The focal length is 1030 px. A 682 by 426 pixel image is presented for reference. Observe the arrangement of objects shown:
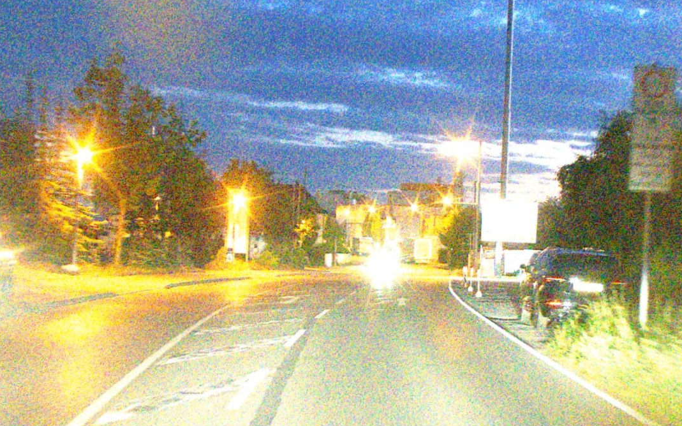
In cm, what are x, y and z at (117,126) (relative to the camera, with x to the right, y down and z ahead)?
(-911, -336, 4235)

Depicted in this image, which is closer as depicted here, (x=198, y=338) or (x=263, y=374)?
(x=263, y=374)

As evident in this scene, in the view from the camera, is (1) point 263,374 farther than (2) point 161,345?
No

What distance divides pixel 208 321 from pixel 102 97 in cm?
2436

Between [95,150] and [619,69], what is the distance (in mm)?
31778

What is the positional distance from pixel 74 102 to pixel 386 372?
30732 mm

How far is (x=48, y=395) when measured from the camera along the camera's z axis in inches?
400

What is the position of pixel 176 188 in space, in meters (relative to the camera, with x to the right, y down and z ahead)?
(-7.70, -1.08, 48.64)

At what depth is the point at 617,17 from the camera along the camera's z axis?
46.5ft

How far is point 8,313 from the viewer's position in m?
19.7

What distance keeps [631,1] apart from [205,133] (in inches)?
1417

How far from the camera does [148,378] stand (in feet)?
38.0

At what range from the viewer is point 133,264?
4341cm

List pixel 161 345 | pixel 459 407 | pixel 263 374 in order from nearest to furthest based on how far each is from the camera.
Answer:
pixel 459 407, pixel 263 374, pixel 161 345

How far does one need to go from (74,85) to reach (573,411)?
35981 millimetres

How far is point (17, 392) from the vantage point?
10122 millimetres

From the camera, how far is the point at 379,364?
1357 cm

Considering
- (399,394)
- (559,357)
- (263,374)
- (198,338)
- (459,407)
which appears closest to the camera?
(459,407)

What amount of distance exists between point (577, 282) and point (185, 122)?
33411 mm

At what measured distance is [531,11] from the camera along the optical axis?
1425 centimetres

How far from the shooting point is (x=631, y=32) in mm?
14093

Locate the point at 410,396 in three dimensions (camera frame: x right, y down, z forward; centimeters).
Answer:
(72, 180, 1058)

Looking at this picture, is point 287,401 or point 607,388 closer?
point 287,401
